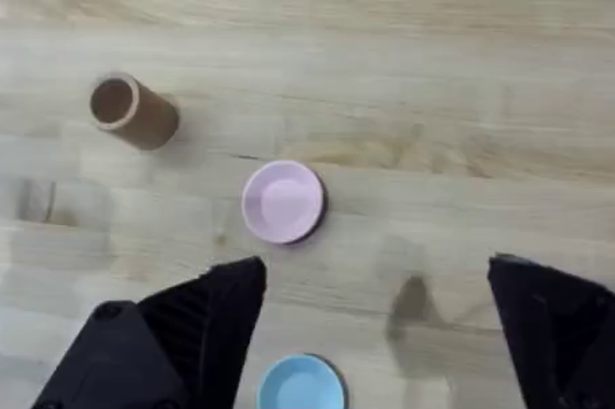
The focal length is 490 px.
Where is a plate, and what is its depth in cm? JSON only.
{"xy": [284, 201], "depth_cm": 46.5}
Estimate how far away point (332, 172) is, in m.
0.466
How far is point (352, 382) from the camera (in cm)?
43.4
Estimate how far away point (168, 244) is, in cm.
48.7
